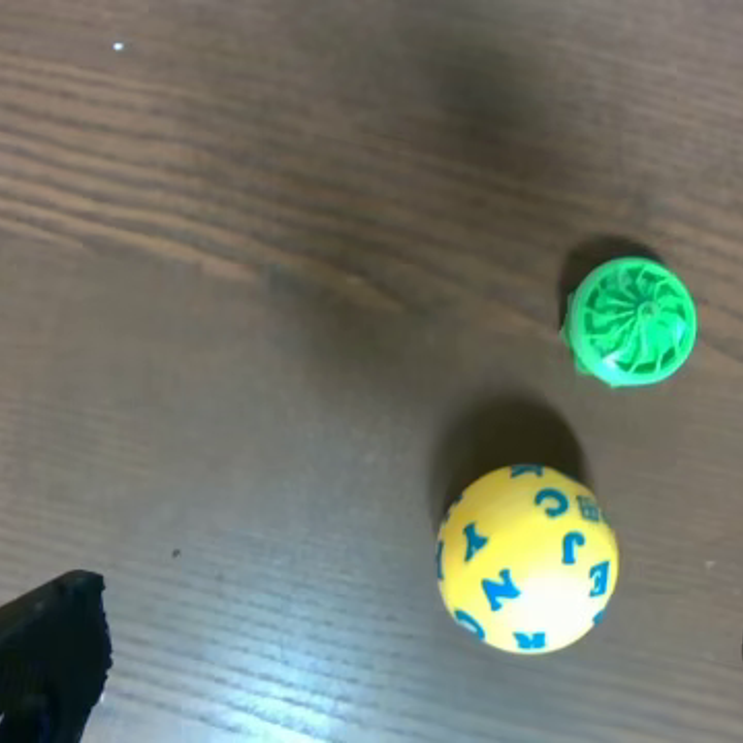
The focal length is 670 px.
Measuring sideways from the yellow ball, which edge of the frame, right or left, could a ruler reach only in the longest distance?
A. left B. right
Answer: A
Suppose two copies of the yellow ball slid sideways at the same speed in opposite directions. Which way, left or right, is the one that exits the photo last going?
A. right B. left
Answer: B
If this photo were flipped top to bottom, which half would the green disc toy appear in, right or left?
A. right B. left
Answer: A
